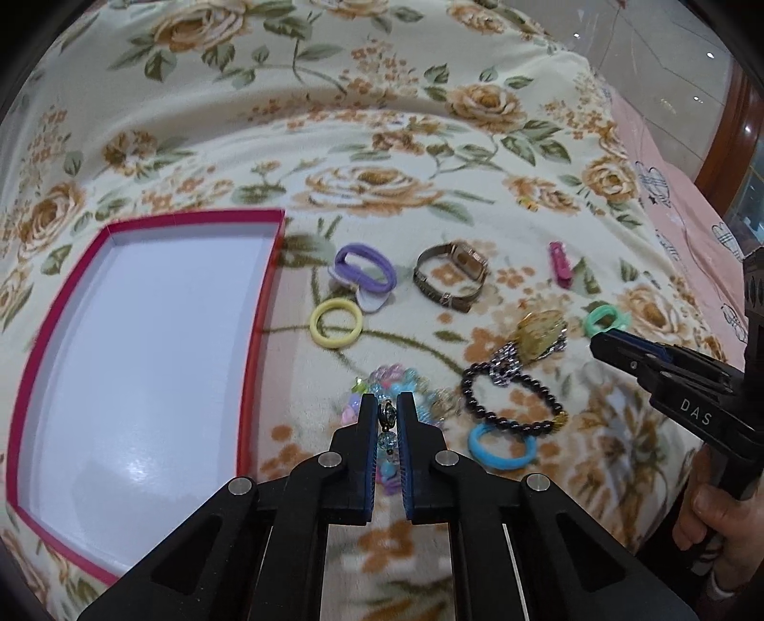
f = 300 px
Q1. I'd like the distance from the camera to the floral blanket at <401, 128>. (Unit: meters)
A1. 0.451 meters.

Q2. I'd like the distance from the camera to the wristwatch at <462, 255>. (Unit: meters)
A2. 0.260 meters.

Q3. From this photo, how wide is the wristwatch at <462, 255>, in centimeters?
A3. 6.1 centimeters.

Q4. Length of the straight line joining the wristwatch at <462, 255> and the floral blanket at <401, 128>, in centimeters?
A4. 35.2 centimeters.

